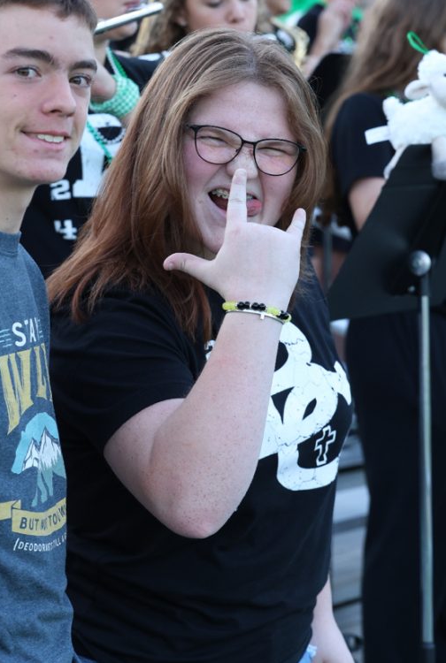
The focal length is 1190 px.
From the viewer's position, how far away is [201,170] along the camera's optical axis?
5.87ft

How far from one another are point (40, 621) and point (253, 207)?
2.33 ft

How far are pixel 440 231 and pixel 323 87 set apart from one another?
1.61m

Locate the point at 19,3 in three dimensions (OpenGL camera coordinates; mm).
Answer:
(-256, 412, -1465)

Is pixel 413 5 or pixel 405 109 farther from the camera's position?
pixel 413 5

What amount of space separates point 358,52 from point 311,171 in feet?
6.39

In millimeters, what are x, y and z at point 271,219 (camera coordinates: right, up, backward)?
(76, 177, -1873)

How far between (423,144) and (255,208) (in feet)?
3.96

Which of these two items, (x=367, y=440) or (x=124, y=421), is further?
(x=367, y=440)

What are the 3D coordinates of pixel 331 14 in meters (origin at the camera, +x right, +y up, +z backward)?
(0.57, 1.68, -6.25)

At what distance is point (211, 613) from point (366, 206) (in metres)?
1.92

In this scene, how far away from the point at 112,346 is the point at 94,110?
1.09 metres

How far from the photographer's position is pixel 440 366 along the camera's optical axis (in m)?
3.64

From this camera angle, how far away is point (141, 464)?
5.26ft

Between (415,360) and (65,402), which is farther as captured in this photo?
(415,360)

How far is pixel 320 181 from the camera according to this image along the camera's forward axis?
191 centimetres

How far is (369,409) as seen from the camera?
3673 millimetres

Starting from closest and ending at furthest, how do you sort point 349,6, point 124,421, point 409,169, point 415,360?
point 124,421
point 409,169
point 415,360
point 349,6

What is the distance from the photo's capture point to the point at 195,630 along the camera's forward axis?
1758mm

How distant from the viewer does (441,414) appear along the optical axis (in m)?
3.65

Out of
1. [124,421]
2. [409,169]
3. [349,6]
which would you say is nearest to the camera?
[124,421]

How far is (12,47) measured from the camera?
1.46 metres

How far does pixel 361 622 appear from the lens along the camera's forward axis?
159 inches
